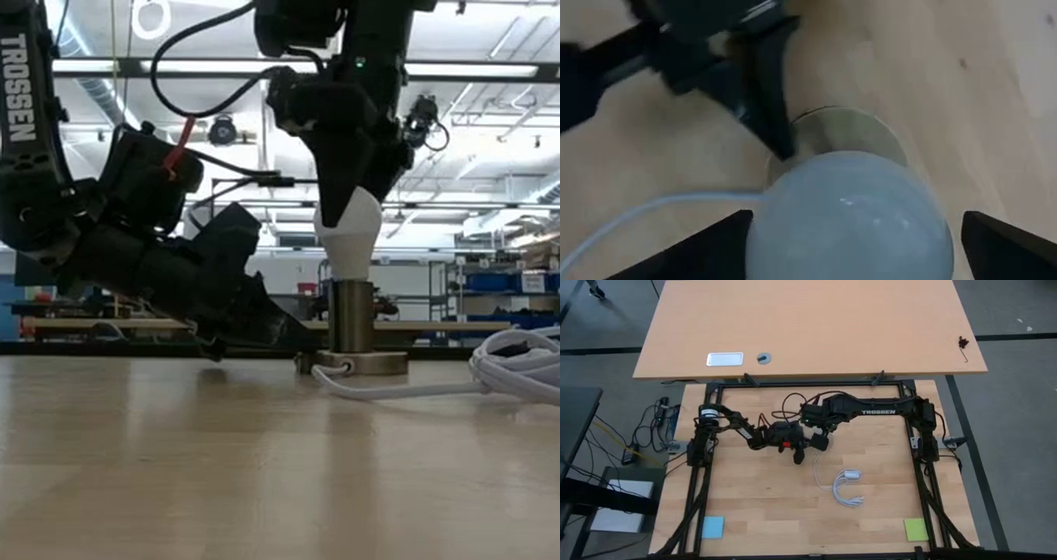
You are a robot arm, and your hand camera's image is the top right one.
Question: How far is the lightbulb at pixel <849, 236> from my fingertips in cm?
Answer: 1.9 centimetres from the fingertips.

